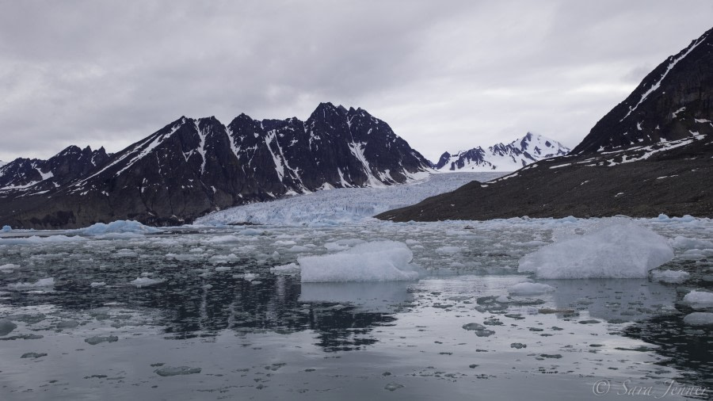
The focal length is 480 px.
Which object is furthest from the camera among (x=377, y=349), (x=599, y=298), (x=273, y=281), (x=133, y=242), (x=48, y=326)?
(x=133, y=242)

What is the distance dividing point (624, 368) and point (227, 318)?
6672mm

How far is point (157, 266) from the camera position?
19.7 metres

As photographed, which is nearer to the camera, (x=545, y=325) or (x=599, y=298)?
(x=545, y=325)

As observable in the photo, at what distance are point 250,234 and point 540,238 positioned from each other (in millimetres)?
31910

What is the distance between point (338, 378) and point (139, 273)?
13.6m

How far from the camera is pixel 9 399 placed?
512cm

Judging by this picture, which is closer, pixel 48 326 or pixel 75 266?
pixel 48 326

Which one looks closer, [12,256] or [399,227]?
[12,256]

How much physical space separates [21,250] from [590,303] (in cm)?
3428

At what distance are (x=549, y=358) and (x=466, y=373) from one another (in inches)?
51.1

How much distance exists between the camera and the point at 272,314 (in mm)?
9586

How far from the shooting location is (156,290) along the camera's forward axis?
13008 millimetres

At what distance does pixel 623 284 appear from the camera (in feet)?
40.8

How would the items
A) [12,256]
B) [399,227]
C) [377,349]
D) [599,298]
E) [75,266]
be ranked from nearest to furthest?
[377,349]
[599,298]
[75,266]
[12,256]
[399,227]

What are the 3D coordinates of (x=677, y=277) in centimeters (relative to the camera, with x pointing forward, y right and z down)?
(1289, 861, 207)

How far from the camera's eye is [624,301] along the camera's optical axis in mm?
9945

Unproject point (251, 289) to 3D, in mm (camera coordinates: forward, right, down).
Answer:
(12906, -2817, 2392)

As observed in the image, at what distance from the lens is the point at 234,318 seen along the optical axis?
9211 millimetres

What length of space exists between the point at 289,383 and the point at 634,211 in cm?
6832

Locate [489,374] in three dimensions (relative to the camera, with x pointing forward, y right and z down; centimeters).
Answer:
(571, 158, 206)

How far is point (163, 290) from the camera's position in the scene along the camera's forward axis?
13.0m

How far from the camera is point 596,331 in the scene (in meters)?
7.61
